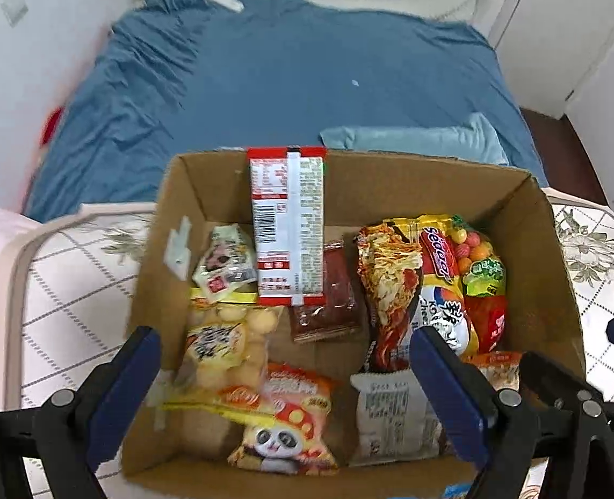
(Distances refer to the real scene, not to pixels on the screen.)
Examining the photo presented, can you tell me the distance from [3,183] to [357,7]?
1.38 m

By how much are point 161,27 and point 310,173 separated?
108.3cm

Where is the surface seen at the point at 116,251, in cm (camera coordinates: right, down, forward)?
(-18.6, 0.4, 28.7)

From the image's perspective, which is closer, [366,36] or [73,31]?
[73,31]

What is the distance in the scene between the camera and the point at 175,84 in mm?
821

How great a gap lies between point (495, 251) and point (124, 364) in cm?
36.0

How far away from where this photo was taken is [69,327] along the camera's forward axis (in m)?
0.25

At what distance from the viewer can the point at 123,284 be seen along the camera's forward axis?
0.899 ft

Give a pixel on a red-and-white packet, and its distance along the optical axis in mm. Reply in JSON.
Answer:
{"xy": [288, 224], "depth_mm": 269}

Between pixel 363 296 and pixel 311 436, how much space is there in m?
0.14

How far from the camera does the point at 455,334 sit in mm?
264

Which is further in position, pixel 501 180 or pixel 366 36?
pixel 366 36

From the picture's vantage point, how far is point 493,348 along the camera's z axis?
0.896ft

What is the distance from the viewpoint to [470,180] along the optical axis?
0.28m

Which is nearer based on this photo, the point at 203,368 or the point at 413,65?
the point at 203,368

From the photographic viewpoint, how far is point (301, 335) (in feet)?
0.96

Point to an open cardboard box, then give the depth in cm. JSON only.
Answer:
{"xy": [545, 257], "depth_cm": 24.7}

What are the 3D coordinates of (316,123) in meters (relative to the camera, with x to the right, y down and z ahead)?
(0.029, -0.332, 0.829)

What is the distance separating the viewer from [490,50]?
1040 millimetres

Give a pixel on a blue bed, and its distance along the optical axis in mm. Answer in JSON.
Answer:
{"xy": [293, 85], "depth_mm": 873}
